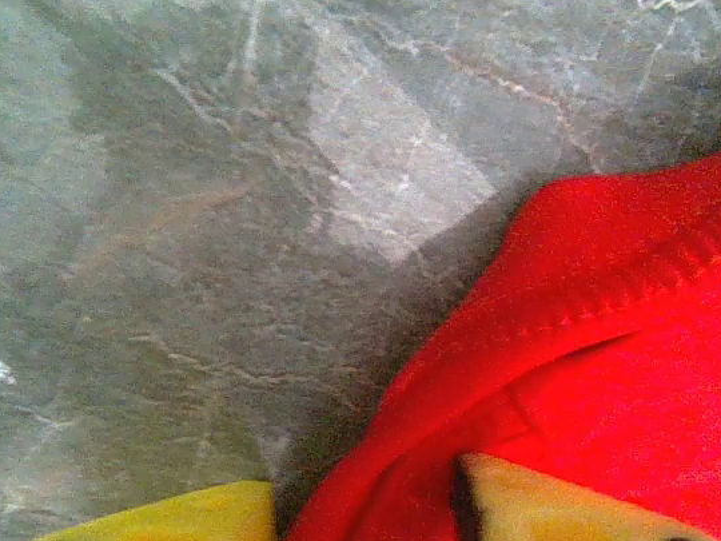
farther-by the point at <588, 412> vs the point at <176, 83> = 0.8 inches
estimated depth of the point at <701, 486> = 4.2 inches
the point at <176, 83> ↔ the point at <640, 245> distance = 2.7 inches
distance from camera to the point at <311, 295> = 3.2 inches
